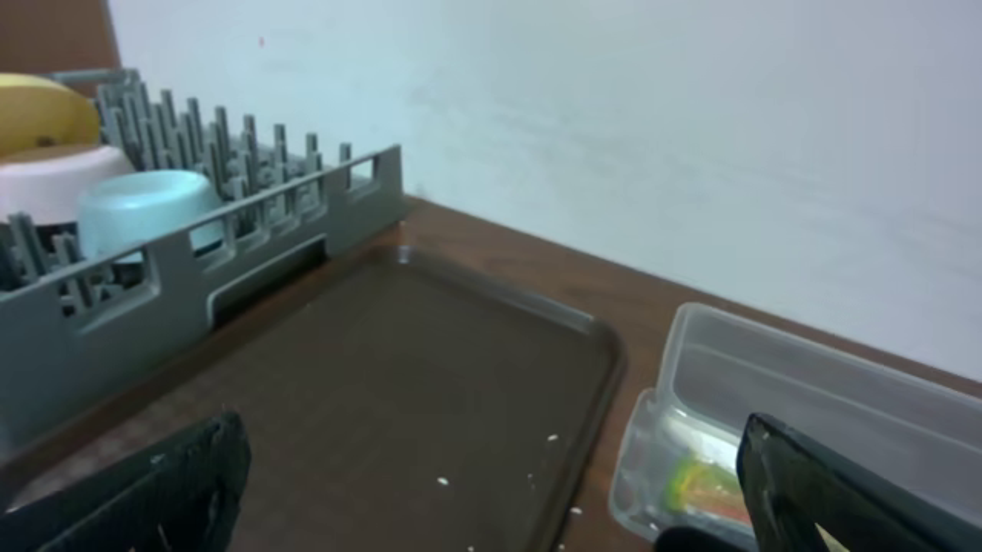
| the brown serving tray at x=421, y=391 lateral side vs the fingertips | Left |
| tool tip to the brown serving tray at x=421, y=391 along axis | 25.1 cm |
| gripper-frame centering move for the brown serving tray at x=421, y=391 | 5.4 cm to the left and 17.9 cm down |
